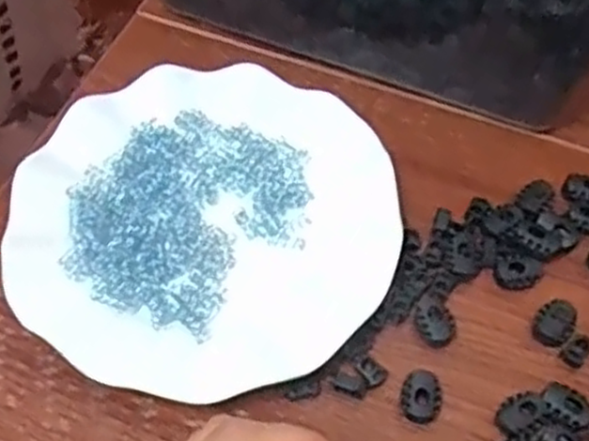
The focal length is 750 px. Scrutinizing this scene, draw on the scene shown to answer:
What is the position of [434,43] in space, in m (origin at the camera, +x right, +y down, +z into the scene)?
(0.075, -0.096, 0.408)

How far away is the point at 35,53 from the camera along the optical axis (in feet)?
1.99

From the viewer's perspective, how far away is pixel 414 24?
0.40 meters

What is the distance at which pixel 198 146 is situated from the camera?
1.306ft

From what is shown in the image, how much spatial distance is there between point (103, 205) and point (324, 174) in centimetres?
11.3

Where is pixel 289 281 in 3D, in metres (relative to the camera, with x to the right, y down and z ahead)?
(-0.002, 0.029, 0.360)

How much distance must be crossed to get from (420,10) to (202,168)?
0.456 feet

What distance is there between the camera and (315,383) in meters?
0.34

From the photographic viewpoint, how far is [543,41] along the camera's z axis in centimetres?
36.6

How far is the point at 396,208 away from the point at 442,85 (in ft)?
0.33

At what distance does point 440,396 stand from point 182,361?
11.6 cm

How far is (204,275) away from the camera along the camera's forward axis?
14.19 inches

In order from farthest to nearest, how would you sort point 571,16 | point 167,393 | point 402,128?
point 402,128 → point 571,16 → point 167,393

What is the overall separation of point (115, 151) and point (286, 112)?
9.3cm

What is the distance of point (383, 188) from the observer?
0.37m

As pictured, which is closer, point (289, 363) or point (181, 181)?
point (289, 363)

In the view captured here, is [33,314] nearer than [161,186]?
Yes

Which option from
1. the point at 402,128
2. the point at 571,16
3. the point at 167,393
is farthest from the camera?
the point at 402,128

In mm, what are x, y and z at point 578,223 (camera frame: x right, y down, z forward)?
(142, 2, 383)

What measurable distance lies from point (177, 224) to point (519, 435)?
18.5 centimetres

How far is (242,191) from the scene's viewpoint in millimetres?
390

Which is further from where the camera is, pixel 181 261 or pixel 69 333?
pixel 181 261

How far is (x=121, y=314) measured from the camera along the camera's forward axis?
34.3 centimetres
